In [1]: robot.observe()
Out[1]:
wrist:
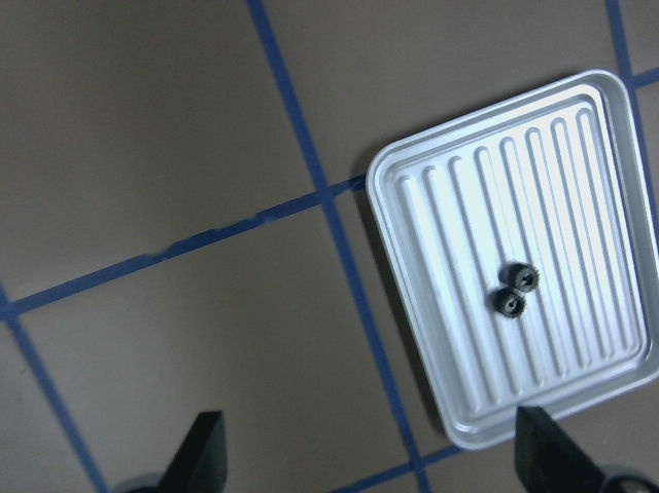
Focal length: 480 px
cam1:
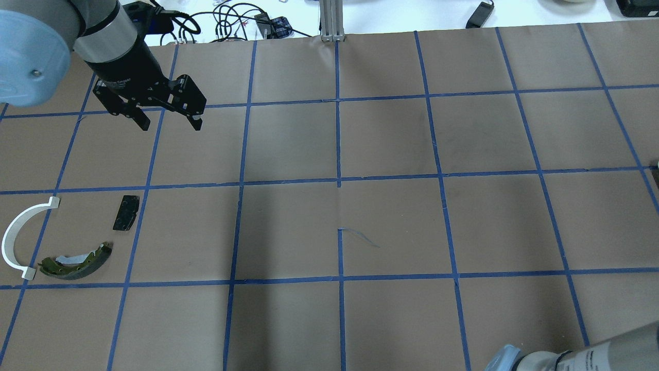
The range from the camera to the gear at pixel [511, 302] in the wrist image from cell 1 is 0.370 metres.
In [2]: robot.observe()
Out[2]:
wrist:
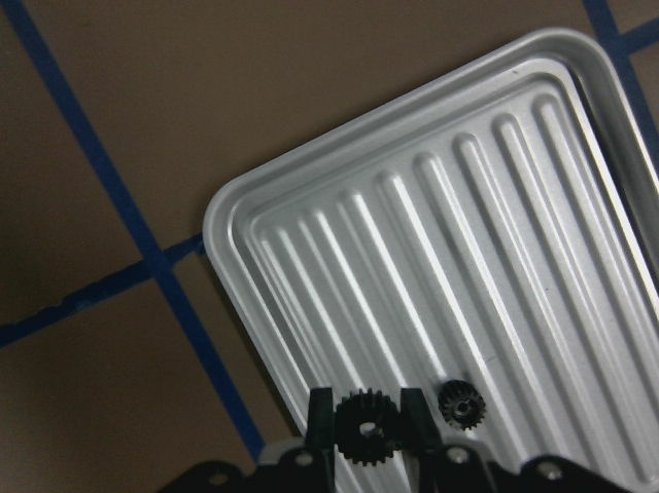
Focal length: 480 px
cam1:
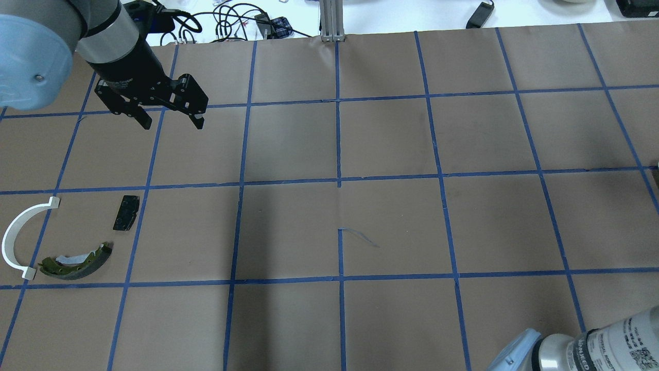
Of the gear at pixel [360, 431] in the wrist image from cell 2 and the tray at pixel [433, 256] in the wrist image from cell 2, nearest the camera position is the gear.
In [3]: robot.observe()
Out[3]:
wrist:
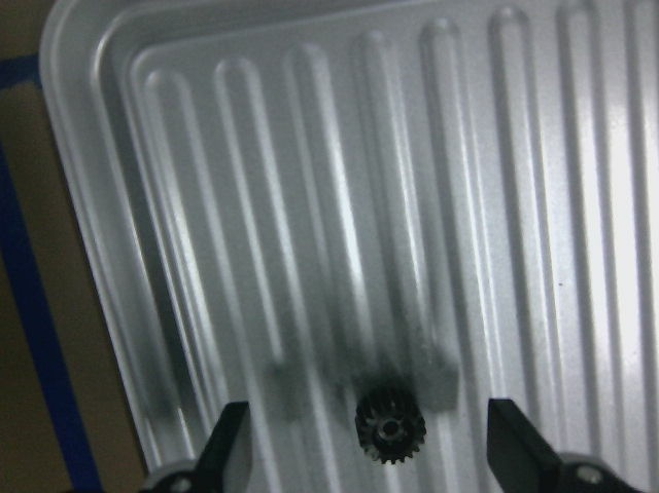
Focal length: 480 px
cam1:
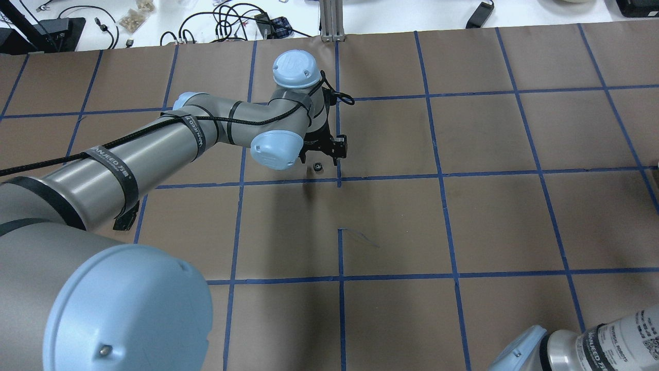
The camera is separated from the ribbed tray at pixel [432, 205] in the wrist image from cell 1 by 0.351 metres.
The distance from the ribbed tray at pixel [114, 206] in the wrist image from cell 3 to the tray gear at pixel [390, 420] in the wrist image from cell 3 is 0.107 metres.
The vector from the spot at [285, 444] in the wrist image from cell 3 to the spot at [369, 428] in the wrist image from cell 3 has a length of 0.031 metres.
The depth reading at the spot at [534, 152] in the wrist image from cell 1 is 0.349 metres.
